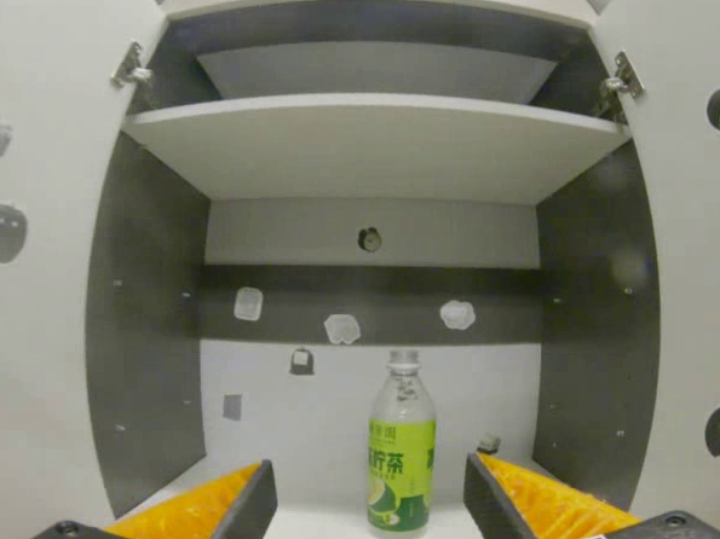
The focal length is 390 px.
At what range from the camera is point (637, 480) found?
217 millimetres

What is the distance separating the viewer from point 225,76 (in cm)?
44.9

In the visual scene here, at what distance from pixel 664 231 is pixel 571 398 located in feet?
0.833

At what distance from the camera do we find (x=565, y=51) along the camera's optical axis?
0.351 metres

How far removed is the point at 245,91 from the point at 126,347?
42.3cm

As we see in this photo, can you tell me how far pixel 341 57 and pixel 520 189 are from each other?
0.299m

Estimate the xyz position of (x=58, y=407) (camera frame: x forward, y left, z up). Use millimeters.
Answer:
(196, 218, -107)

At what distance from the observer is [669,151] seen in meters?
0.221

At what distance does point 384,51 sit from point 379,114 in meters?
0.180

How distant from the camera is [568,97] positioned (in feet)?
1.238

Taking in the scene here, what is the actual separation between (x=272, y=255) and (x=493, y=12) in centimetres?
43.8

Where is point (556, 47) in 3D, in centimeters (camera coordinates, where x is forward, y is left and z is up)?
(34.8, -23.0, 30.9)

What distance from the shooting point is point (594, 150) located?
0.326m

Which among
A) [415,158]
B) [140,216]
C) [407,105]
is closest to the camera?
[407,105]

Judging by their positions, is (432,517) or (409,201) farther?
(409,201)

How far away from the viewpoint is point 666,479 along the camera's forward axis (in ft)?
0.583

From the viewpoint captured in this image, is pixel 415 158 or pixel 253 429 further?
pixel 253 429

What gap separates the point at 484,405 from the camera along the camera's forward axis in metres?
0.472

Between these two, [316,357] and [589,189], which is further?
[316,357]

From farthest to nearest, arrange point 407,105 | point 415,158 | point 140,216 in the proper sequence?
point 415,158
point 140,216
point 407,105

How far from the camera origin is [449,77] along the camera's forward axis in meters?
0.457

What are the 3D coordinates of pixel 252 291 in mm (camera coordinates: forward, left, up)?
(500, 144, -33)

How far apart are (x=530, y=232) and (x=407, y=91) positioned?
0.291 m
